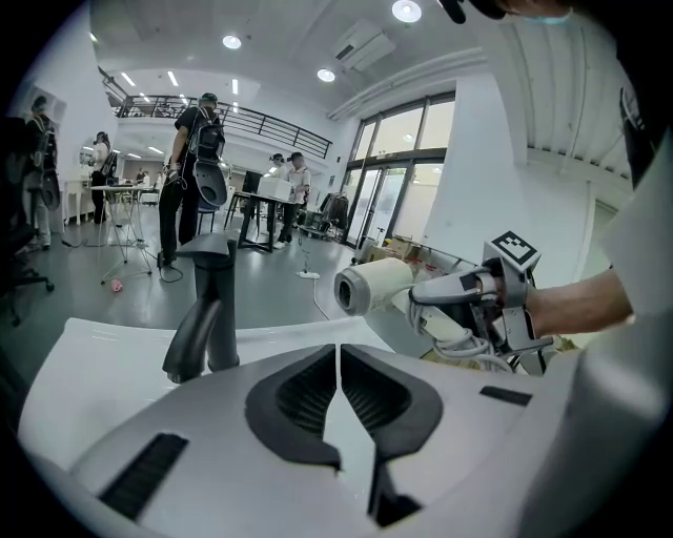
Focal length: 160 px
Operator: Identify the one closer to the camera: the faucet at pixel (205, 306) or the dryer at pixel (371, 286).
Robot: the faucet
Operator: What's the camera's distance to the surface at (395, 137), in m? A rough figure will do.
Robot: 3.2 m
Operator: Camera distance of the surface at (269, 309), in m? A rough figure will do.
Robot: 1.0 m
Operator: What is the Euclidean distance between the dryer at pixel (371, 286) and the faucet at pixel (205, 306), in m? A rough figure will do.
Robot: 0.2 m
